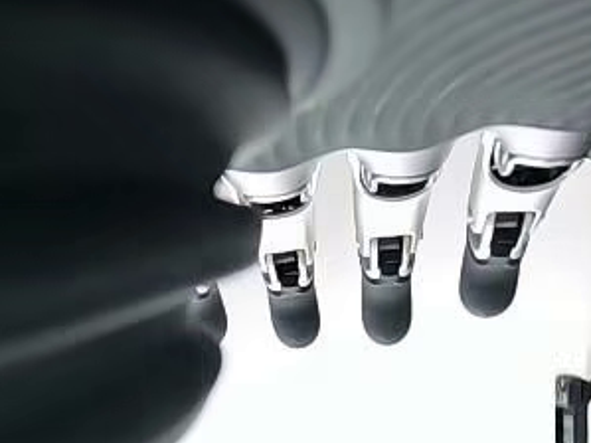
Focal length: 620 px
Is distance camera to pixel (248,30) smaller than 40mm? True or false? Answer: false
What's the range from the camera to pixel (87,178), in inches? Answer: It's 2.6in away.
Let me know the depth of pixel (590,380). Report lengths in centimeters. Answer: The depth is 75.8cm.
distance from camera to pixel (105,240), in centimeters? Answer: About 6.6cm.
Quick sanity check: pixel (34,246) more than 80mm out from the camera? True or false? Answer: false
